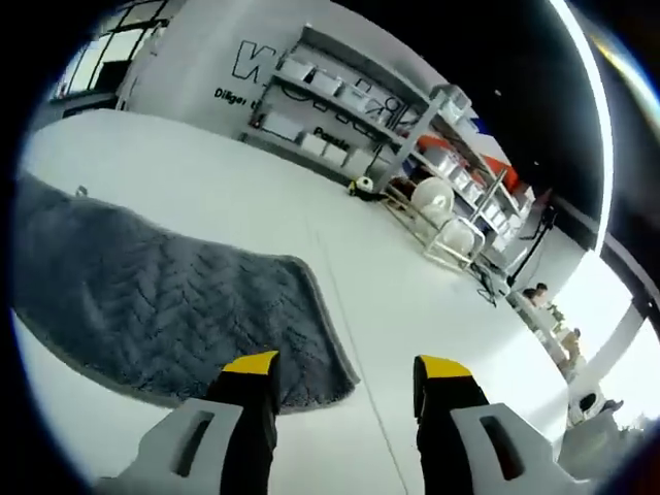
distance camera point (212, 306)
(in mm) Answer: 155 mm
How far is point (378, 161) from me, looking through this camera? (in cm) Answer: 231.8 cm
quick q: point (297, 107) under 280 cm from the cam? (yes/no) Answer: Yes
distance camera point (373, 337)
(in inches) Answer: 9.6 in
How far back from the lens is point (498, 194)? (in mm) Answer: 3089 mm
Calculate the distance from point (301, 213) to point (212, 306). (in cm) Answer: 30.3 cm
